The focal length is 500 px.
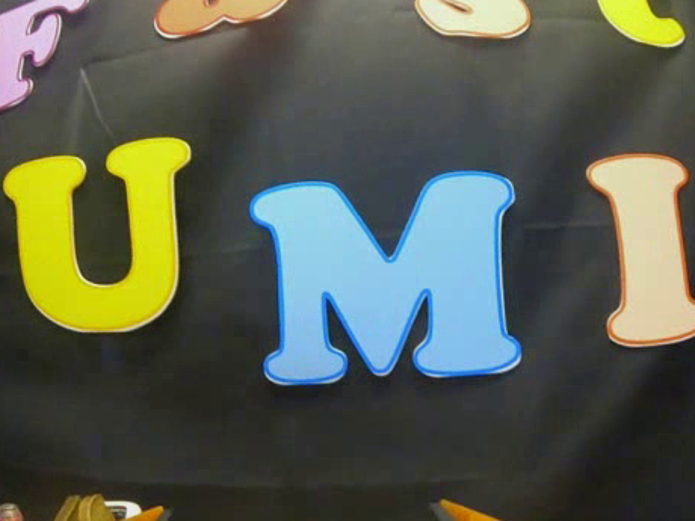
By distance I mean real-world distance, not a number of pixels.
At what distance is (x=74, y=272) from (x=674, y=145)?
0.940 m

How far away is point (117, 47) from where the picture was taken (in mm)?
685

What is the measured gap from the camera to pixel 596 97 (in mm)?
623

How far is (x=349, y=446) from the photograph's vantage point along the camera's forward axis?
60.1 cm

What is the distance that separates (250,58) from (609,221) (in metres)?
0.581

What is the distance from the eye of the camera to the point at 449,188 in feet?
2.058

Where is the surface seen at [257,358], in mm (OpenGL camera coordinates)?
(-119, -148, -622)

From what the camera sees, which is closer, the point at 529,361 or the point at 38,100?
the point at 529,361

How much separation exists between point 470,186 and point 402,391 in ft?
1.045

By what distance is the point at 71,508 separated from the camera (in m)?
0.447

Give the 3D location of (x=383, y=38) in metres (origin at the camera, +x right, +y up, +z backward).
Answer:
(0.060, 0.379, -0.657)

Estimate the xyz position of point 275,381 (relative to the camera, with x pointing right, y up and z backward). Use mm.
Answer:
(-94, -181, -617)

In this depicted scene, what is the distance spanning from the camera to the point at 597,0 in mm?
639

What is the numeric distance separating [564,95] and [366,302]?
45.3 centimetres

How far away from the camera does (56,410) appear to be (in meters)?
0.630

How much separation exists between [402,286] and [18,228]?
0.615 metres

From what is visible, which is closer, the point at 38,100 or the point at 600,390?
the point at 600,390

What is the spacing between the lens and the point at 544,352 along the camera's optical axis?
59.4 centimetres

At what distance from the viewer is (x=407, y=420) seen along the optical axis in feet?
1.965

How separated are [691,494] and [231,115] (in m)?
0.975

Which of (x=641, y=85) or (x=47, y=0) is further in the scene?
(x=47, y=0)
